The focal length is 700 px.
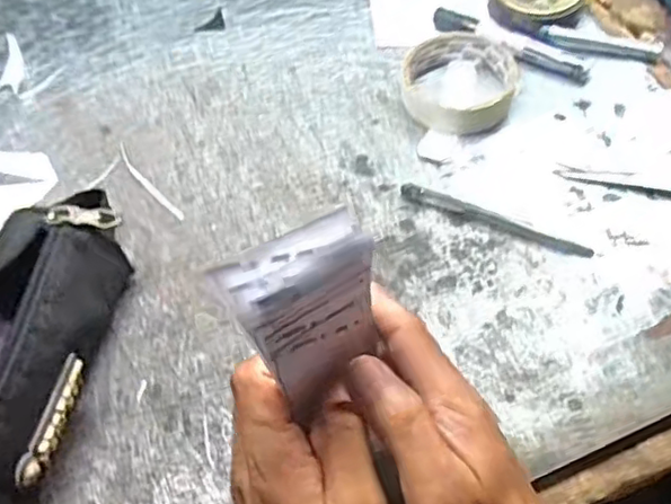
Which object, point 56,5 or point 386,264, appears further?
point 56,5

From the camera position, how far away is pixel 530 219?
1.498 ft

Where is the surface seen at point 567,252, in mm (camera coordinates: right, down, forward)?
(149, 0, 439)

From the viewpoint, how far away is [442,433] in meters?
0.28

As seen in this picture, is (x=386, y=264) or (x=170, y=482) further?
(x=386, y=264)

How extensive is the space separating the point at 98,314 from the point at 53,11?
1.052 feet

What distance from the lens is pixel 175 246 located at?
46.5cm

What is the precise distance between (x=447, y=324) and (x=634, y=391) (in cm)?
11.3

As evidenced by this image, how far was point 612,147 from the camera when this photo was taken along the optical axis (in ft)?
1.61

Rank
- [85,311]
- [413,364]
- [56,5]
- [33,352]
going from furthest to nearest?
1. [56,5]
2. [85,311]
3. [33,352]
4. [413,364]

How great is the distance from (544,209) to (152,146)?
278 millimetres

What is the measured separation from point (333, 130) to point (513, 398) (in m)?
0.24

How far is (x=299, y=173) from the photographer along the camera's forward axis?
0.50m

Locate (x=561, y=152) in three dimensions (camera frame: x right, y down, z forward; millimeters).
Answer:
(161, -70, 493)

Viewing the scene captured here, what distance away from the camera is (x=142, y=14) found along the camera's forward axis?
0.60 m

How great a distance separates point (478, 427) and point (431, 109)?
0.30 meters

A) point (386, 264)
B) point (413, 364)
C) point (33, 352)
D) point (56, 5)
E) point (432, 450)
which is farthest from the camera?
point (56, 5)

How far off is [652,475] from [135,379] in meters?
0.29

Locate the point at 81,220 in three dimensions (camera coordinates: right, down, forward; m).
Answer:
(-0.141, -0.017, 0.407)

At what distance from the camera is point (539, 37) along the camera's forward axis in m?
0.55

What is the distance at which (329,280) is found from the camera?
0.26 m

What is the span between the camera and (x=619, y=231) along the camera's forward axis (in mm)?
443

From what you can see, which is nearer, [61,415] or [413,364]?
[413,364]
